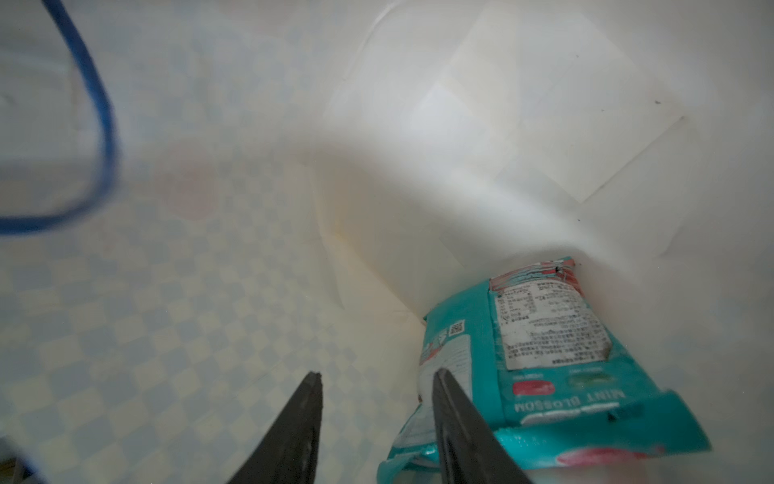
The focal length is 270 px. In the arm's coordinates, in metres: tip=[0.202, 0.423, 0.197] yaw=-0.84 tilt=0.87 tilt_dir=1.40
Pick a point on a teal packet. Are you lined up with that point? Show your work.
Teal packet: at (571, 405)
Spot straight below the gripper: (471, 333)
Offset right in the picture ≈ 0.054 m
Offset up in the picture ≈ -0.018 m
Picture right, in the arm's axes = (cos(yaw), sin(yaw)) = (cos(-0.84), sin(-0.84)) = (0.667, -0.745)
Picture up, in the arm's axes = (-sin(yaw), cos(yaw)) = (0.745, 0.667)
Move = offset right * picture right + offset up * picture up = 0.054 * (0.667, -0.745) + (-0.018) * (0.745, 0.667) = (0.023, -0.052) m
Goal = tip + move = (0.202, 0.423) + (0.023, -0.052) = (0.225, 0.371) m
Length of the move = sqrt(0.023^2 + (-0.052)^2) = 0.057 m
Lined up (within 0.02 m)? 0.057 >= 0.02, so no
